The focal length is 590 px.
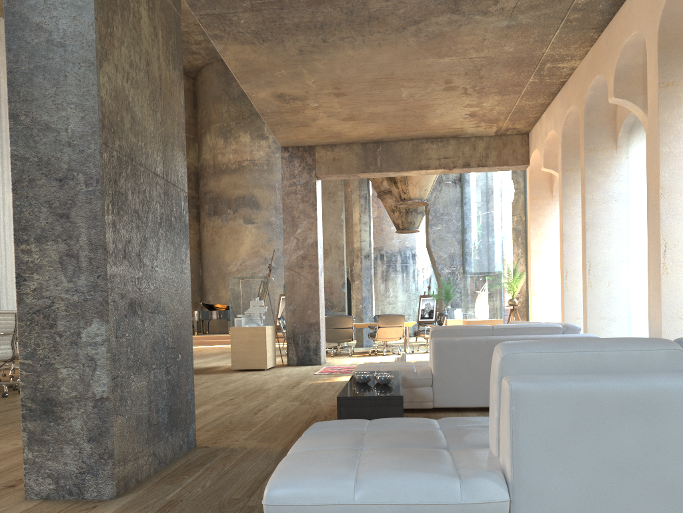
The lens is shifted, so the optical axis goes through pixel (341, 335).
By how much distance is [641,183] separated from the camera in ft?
93.4

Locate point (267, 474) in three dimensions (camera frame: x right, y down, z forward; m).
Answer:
(-0.39, 0.72, 3.07)

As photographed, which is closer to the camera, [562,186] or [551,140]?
[562,186]

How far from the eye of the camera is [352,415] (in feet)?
10.7

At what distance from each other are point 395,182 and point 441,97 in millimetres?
6316

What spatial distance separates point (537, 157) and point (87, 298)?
8853 millimetres

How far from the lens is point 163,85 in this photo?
134 inches

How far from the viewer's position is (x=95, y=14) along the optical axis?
2.65 m

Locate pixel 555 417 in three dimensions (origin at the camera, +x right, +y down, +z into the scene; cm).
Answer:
(58, 22, 158)

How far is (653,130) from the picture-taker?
5.24 metres

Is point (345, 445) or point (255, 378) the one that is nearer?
point (345, 445)

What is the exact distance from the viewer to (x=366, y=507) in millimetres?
1609

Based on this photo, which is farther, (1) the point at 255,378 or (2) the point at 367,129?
(2) the point at 367,129

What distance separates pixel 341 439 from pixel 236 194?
76.1 ft

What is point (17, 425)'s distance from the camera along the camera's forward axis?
486 cm

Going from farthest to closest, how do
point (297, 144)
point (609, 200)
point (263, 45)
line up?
point (297, 144), point (609, 200), point (263, 45)

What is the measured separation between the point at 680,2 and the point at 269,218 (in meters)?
20.1

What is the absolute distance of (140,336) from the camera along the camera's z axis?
3.02m

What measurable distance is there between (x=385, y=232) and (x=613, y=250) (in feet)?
55.0

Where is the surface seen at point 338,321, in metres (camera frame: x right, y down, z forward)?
(-0.06, -0.30, 12.39)

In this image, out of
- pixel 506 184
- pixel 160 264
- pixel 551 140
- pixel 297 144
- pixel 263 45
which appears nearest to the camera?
pixel 160 264

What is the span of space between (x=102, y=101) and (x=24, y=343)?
3.83 ft

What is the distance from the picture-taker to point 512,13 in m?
5.95
